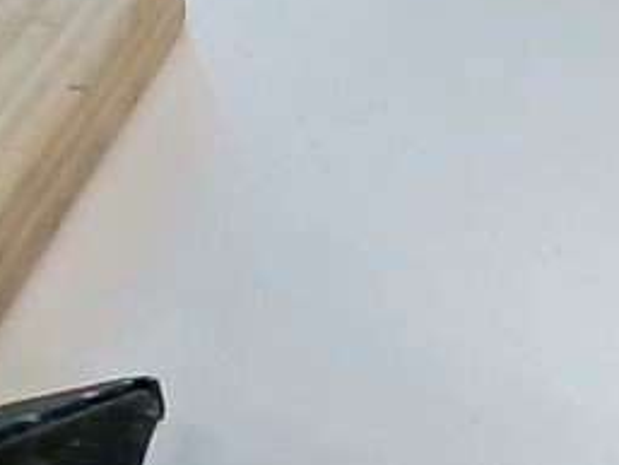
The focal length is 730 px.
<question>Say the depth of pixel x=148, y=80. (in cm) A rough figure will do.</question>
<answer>It's roughly 18cm from the lens.</answer>
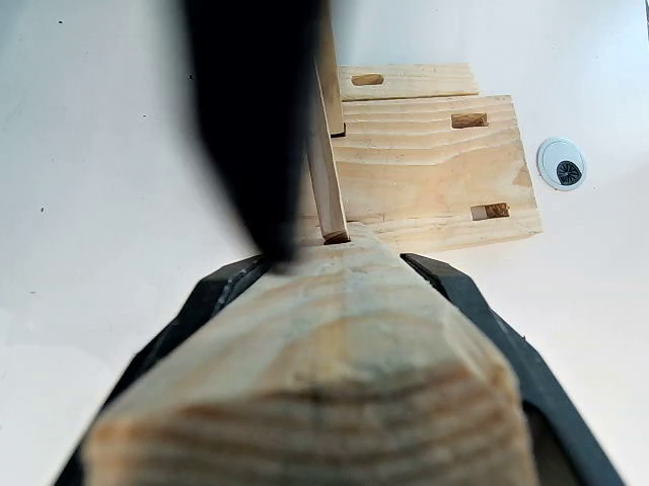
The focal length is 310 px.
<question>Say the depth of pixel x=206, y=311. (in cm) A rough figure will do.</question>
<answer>It's roughly 7cm from the lens.</answer>
